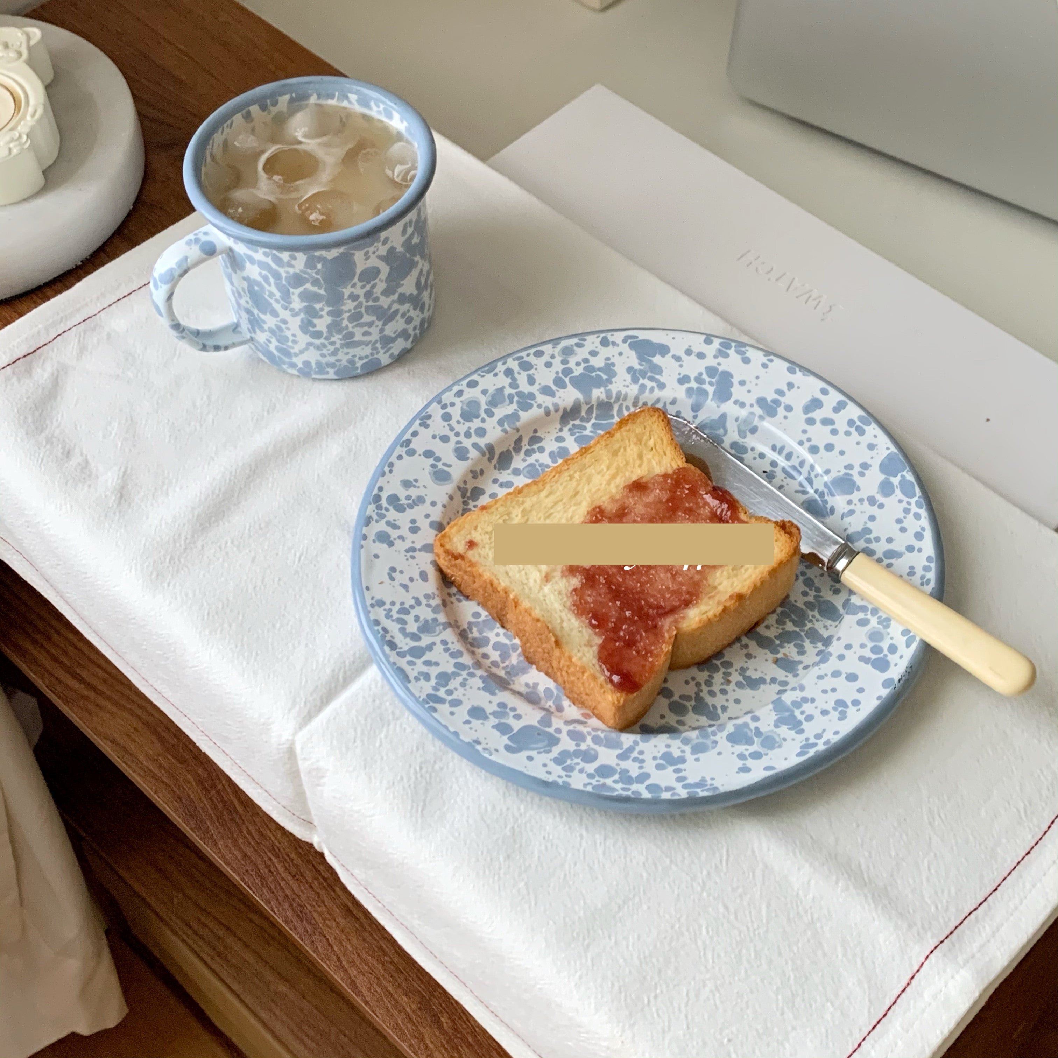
Would you say the slice of toast sits under 30 centimetres away from the camera? True or false?

False

Can you estimate how far the butter knife near (866, 570) is from the blue speckled plate near (708, 703), in cm? A rough figure will do. Write numbers in words.

Seven centimetres

How much distance separates the camera from the blue speckled mug, in cm? A rough figure will do. Write numbers in words.

Sixty centimetres

Tell which is farther away: the blue speckled plate or point (570, 270).

Point (570, 270)

Tell me the distance between the slice of toast near (555, 585) and the blue speckled mug near (311, 272). Report lengths in cm. A rough figure will do. Write numbers in words.

Fourteen centimetres

How far off is the butter knife from whoever took this picture, in cm? A rough figure will do. Write numbers in words.

Fifty-seven centimetres

Guess how far point (911, 820) is from the lens. Report lengths in cm. A rough figure will do. Write numbers in words.

Fifty-five centimetres

Estimate how far from the lens point (185, 627) is. Report lengths in cm. A rough figure will do. Write numbers in words.

Fifty-nine centimetres

